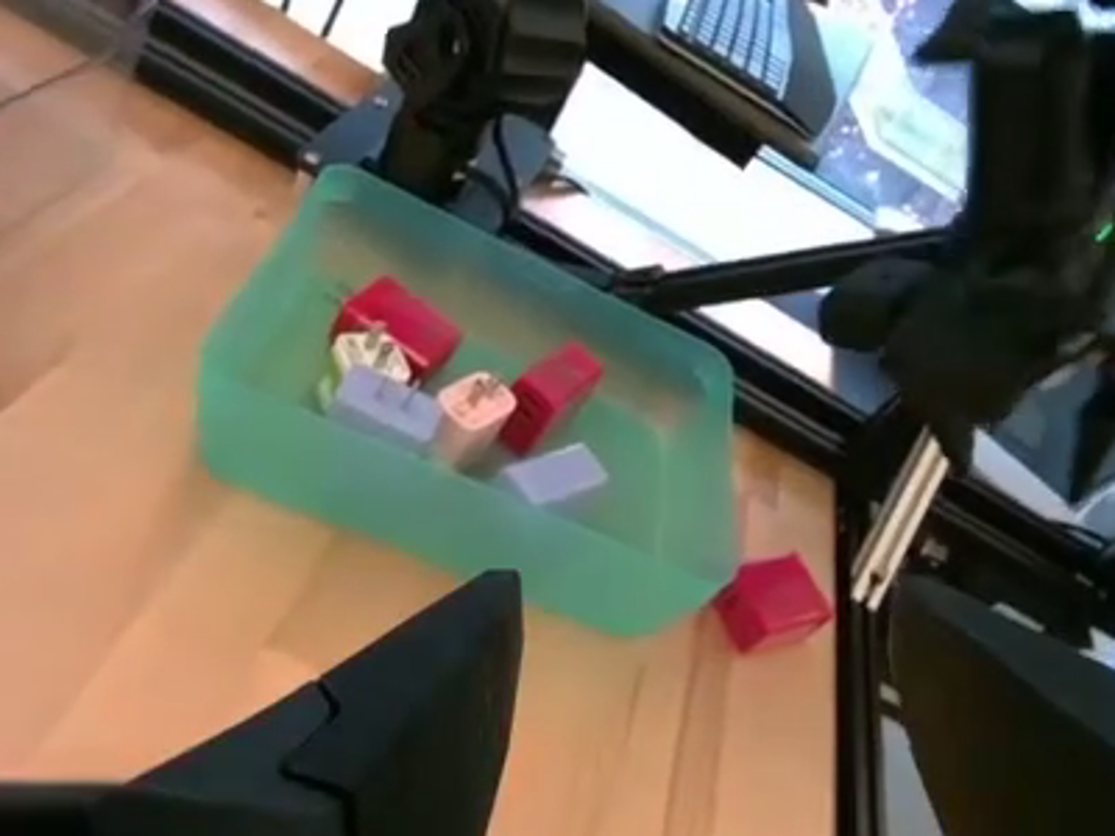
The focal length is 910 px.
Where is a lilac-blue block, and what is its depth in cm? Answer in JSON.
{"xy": [383, 408], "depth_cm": 40.3}
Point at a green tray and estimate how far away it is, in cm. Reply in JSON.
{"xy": [625, 561], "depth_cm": 41.0}
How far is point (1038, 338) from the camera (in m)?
0.350
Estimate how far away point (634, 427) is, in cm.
56.9
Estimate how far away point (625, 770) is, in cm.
41.0
